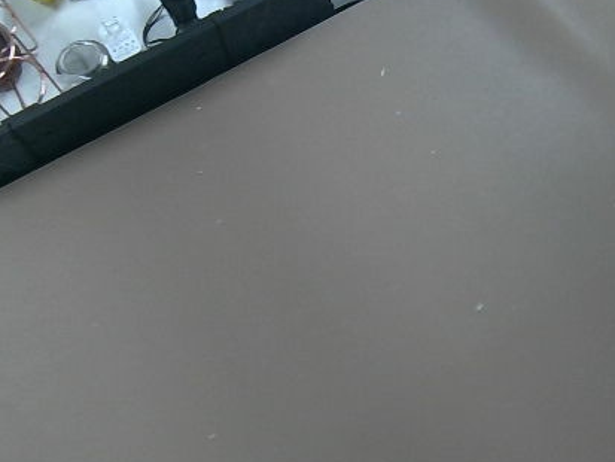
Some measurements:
**Find the distance between the spot at 399,187 and the camera. Report lengths in meters.**
0.545 m from the camera.

**Tell me how far into the scene the spot at 104,149 sits, measured from the camera. Report lengths in meters.**
0.593 m, roughly.

**How far away from the viewer does the spot at 163,187 sit? Report lengths in meters.**
Its depth is about 0.572 m.

**Using depth, how far is the spot at 0,303 from the spot at 456,148? Report lengths in meters.**
Looks like 0.376 m.

**Please determine how far apart the spot at 288,122 and the spot at 258,209 are. Report lengths in meters.**
Approximately 0.082 m.

